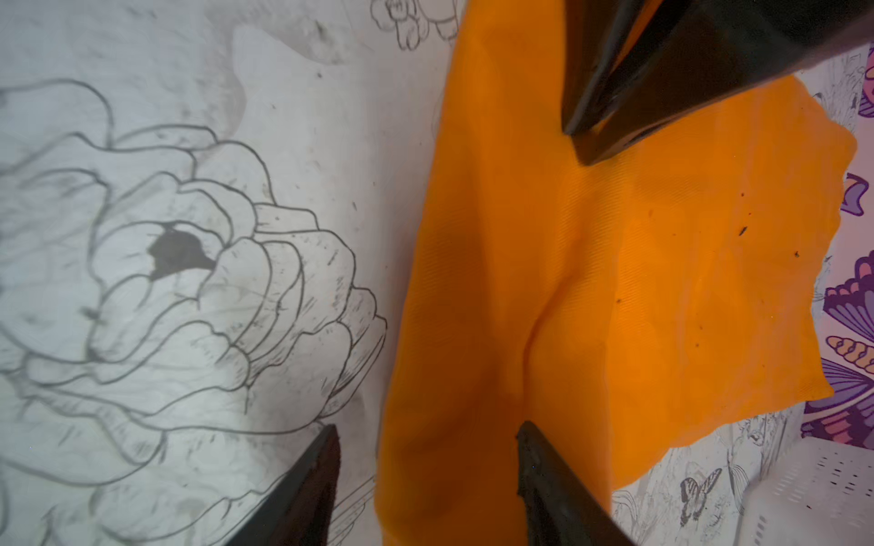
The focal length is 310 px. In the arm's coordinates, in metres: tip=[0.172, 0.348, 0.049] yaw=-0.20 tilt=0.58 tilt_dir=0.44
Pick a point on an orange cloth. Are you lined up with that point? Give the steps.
Orange cloth: pixel (608, 308)
Where the gripper would land: (404, 405)
Error right in the picture ≈ 0.092 m
Error up in the picture ≈ 0.029 m
Picture right, in the arm's axes = (cos(yaw), sin(yaw)) = (cos(-0.20), sin(-0.20)) = (0.980, -0.199)
Picture up, in the arm's axes = (-sin(yaw), cos(yaw)) = (0.199, 0.980)
Move = error right × picture right + error up × picture up = 0.092 × (0.980, -0.199) + 0.029 × (0.199, 0.980) = (0.096, 0.010) m
Target = tip + move = (0.172, 0.348) + (0.096, 0.010) = (0.268, 0.358) m
Distance to move = √(0.096² + 0.010²) = 0.097 m
Lined up (within 0.02 m)? 0.097 ≥ 0.02, so no
